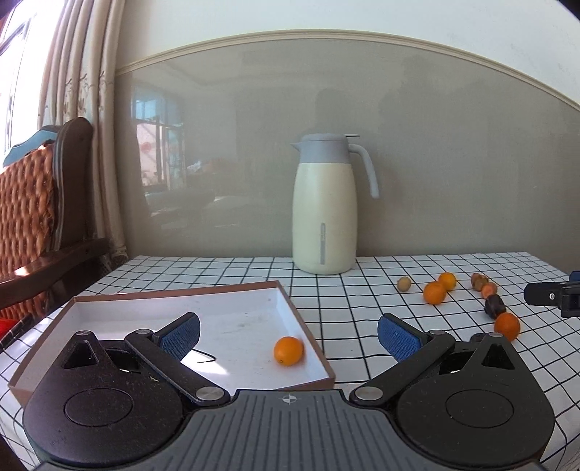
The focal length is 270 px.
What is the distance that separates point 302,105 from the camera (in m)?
0.562

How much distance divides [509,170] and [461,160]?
182mm

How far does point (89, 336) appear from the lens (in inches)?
3.01

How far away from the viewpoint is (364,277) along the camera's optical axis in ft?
1.676

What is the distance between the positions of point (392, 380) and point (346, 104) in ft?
2.041

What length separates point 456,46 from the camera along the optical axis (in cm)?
47.7

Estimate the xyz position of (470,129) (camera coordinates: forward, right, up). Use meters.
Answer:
(0.536, 0.468, 0.312)

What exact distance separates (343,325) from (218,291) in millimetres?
183

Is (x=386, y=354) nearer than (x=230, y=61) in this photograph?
Yes

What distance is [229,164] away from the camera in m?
0.612

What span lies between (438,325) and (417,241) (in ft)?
1.125

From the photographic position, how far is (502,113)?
506mm

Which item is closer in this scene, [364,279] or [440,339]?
[440,339]

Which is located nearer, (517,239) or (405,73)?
(405,73)

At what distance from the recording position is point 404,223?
2.036 ft

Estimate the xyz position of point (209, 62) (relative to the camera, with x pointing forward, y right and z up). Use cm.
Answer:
(53.8, -20.1, 46.8)

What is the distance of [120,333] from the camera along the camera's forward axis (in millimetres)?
314

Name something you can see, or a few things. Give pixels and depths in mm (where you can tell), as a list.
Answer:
- checked tablecloth (363, 290): 457 mm
- cream thermos jug (324, 205): 487 mm
- wooden chair (44, 203)
- shallow brown box (312, 344): 256 mm
